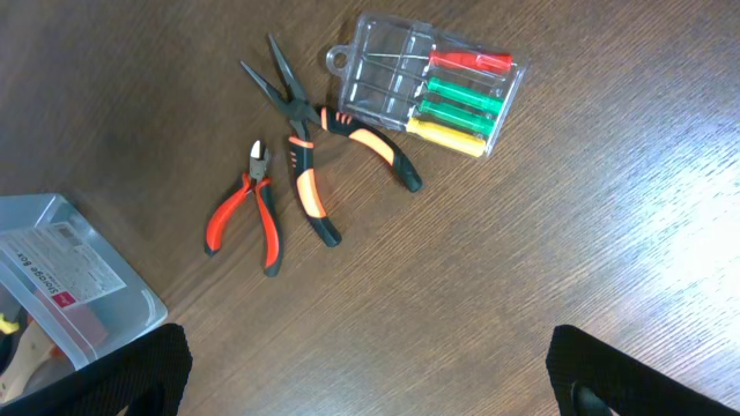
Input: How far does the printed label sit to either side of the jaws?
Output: 24.4 centimeters to the left
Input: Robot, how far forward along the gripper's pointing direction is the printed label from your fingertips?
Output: approx. 17.9 centimeters
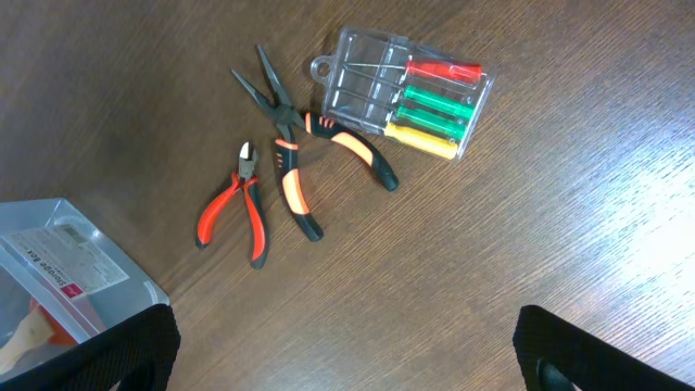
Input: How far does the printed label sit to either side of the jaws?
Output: 24.5 centimeters to the left
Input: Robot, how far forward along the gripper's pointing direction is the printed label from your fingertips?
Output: approx. 18.2 centimeters
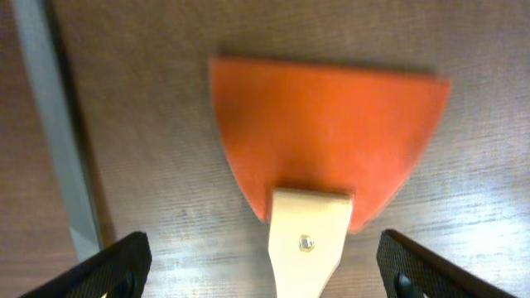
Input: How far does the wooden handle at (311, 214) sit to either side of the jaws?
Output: 2.1 centimeters to the right
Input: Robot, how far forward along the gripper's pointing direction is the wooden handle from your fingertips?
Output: approx. 2.4 centimeters
